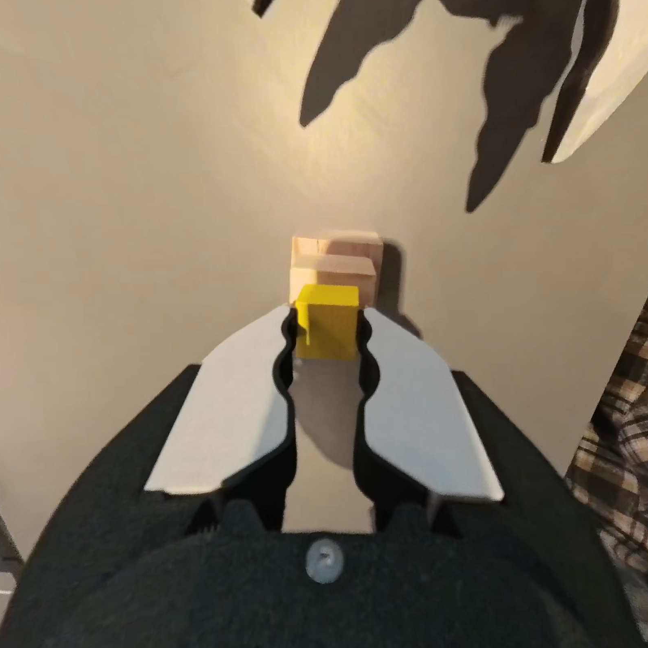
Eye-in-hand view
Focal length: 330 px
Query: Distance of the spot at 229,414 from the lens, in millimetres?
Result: about 77 millimetres
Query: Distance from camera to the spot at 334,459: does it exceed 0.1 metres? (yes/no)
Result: yes
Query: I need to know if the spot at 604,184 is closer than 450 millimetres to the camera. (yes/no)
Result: yes
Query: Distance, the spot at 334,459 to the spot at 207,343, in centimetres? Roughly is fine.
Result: about 16 centimetres
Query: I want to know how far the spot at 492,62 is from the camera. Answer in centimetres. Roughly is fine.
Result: about 19 centimetres
